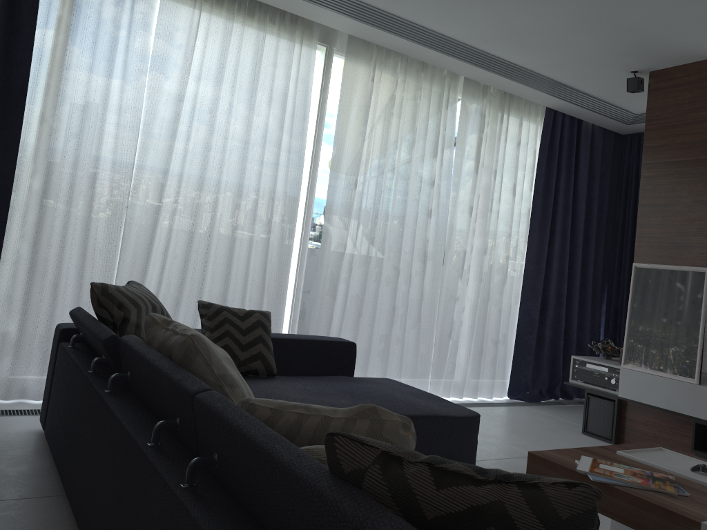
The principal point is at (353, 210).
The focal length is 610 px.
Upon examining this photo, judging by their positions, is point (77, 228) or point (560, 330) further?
point (560, 330)

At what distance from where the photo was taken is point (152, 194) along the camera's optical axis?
3653 mm

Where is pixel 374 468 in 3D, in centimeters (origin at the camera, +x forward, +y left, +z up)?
(91, -3, -39)

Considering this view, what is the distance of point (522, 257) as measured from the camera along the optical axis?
17.3ft

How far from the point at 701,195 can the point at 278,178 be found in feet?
8.89

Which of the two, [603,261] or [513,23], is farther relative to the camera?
[603,261]

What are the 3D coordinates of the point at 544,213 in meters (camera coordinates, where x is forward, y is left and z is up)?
(5.39, -1.69, -0.03)

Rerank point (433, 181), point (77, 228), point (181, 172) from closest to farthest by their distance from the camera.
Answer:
1. point (77, 228)
2. point (181, 172)
3. point (433, 181)

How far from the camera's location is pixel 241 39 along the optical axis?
395 cm

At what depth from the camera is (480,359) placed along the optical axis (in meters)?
4.96

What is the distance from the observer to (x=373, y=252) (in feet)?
14.6

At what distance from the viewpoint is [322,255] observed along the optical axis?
4198 millimetres

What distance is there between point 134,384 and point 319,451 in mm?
1034

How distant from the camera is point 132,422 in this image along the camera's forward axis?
5.44 ft

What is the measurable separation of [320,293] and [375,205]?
75 cm

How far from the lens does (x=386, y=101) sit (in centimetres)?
451

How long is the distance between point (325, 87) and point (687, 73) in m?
2.43

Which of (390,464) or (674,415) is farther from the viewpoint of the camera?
(674,415)

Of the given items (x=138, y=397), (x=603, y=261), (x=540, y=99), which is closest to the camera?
(x=138, y=397)

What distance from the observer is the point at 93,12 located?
351 centimetres

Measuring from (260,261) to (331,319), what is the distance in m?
0.65

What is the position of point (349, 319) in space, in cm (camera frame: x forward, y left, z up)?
(434, 3, -77)

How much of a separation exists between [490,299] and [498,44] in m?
2.12
